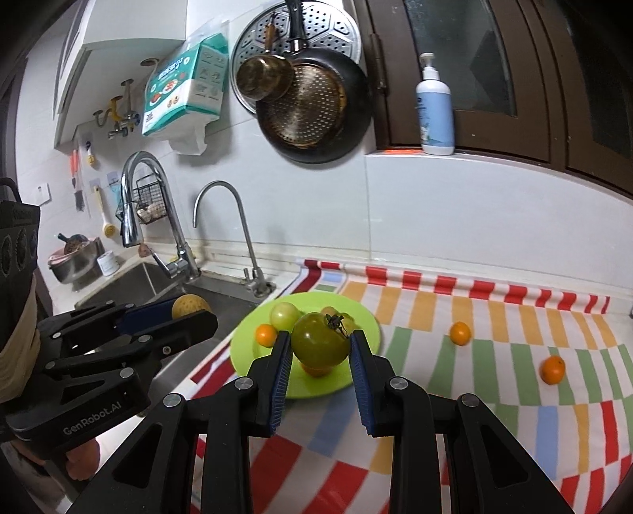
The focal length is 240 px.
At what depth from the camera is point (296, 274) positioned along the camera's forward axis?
0.546 metres

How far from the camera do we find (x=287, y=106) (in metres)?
0.358

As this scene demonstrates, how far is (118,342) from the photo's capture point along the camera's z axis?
0.089 meters

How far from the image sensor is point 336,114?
1.105ft

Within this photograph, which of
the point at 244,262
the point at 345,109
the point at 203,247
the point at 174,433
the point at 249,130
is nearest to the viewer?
the point at 174,433

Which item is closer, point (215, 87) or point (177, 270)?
point (215, 87)

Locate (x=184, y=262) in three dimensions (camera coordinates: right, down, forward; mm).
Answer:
(-365, 11, 606)

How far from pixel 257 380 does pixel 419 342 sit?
0.301m

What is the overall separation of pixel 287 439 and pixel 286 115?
18.49 inches

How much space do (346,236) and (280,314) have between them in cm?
21.1

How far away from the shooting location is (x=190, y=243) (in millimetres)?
732

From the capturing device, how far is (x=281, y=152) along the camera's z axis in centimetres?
43.6

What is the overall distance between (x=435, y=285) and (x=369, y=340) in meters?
0.182

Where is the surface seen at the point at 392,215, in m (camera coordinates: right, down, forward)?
(0.135, -0.076, 0.417)

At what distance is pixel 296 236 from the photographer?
53.3 centimetres

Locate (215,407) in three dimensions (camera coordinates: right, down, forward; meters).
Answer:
(-0.033, 0.047, 0.062)

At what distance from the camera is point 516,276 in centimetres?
33.7

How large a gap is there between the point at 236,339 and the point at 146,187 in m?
0.764

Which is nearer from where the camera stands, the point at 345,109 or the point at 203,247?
the point at 345,109

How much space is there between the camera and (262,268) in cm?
59.5

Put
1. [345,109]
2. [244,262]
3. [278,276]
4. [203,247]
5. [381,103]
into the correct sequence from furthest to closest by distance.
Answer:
[203,247]
[244,262]
[278,276]
[381,103]
[345,109]

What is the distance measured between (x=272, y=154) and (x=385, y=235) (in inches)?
10.99

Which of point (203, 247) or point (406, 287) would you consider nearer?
point (406, 287)
